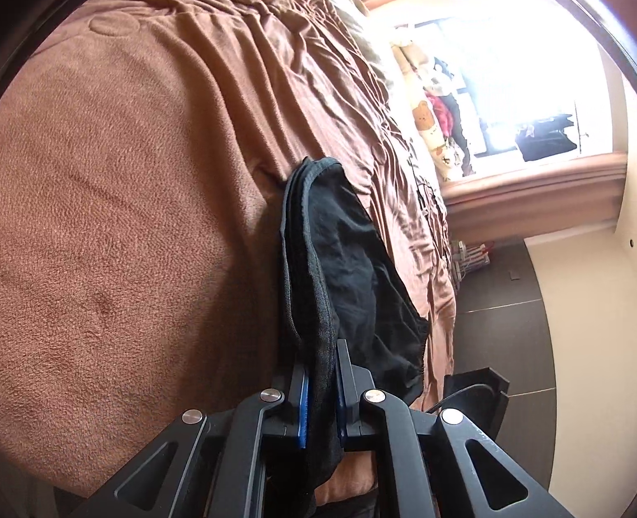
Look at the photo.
<question>I'd like the distance from the camera to the pants near (350, 274). (in mm) No need to be exact.</question>
<answer>255 mm</answer>
<question>i need the depth for the point at (333, 290)
(in mm) No need to be exact.</question>
<answer>229 mm</answer>
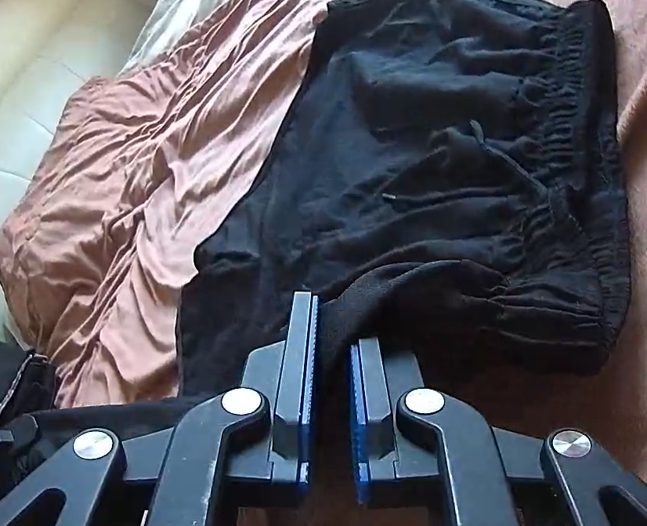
<question>I'd like the distance from the camera to the point at (259, 424). (in mm) No need to be exact.</question>
<answer>85 mm</answer>
<question>i need the depth for the point at (438, 466)
(in mm) No need to be exact.</question>
<answer>76 mm</answer>
